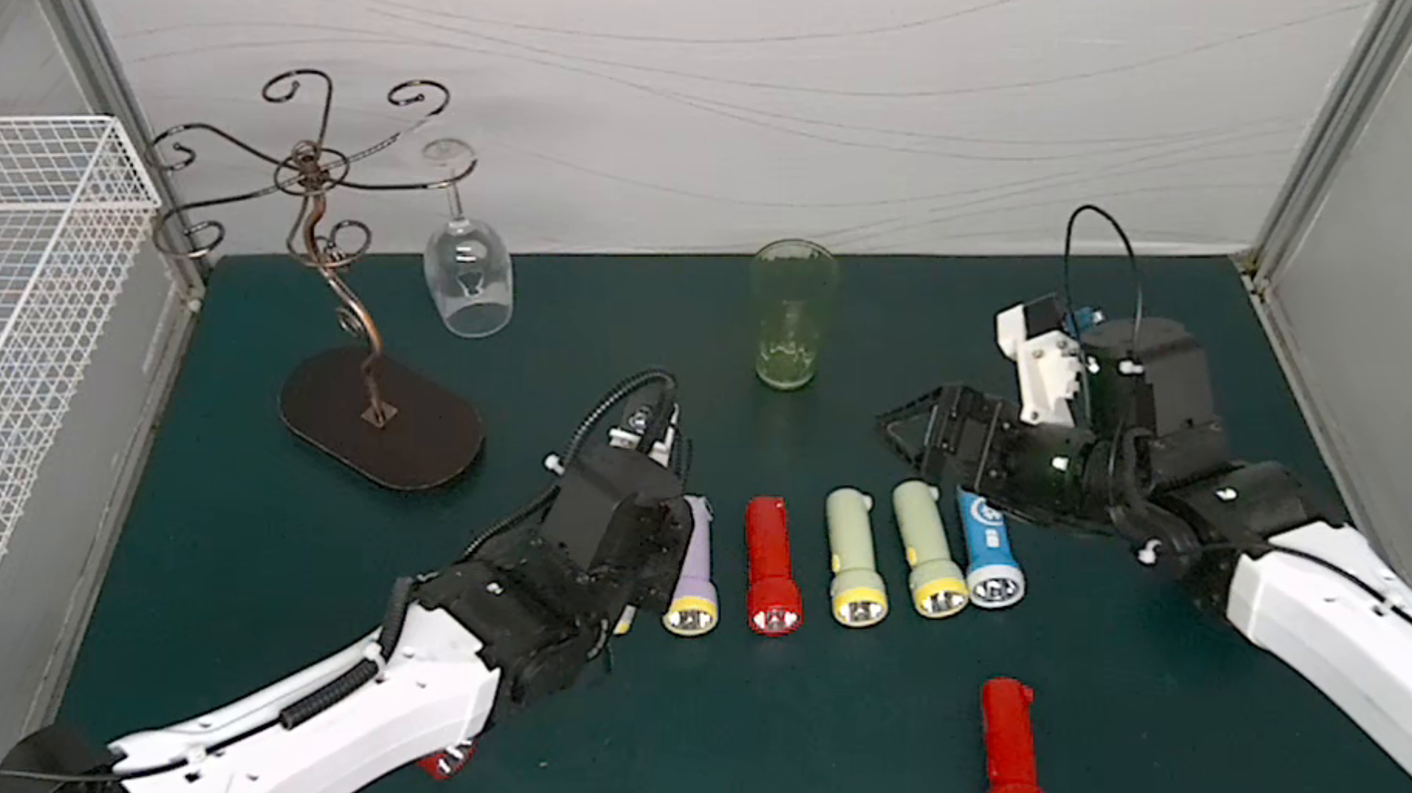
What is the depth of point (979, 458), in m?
0.718
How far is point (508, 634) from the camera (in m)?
0.592
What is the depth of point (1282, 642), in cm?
56.1
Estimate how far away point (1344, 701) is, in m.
0.533
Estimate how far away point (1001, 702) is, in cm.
89.6
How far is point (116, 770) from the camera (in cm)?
45.1
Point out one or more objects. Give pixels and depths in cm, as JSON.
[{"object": "green glass tumbler", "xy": [789, 279], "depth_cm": 106.0}, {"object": "clear wine glass", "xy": [472, 266], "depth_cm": 91.5}, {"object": "metal wine glass rack", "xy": [316, 176], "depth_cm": 86.4}]
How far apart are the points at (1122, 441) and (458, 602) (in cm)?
37.9
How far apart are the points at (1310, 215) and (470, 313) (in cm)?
88.1
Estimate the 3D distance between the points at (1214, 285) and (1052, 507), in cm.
65.3
